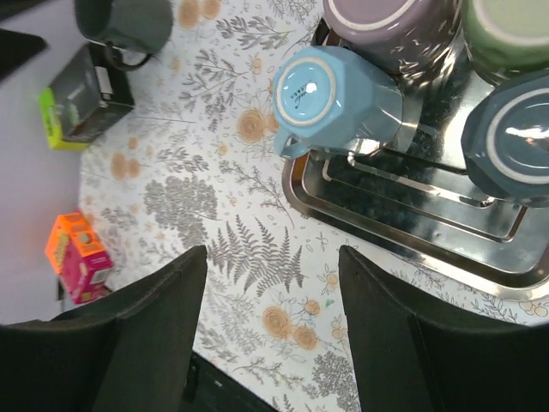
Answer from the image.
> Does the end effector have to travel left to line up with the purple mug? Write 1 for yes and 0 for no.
0
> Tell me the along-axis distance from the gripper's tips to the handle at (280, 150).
15.8 centimetres
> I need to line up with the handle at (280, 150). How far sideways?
Right 0.6 centimetres
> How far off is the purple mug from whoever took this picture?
22.6 centimetres
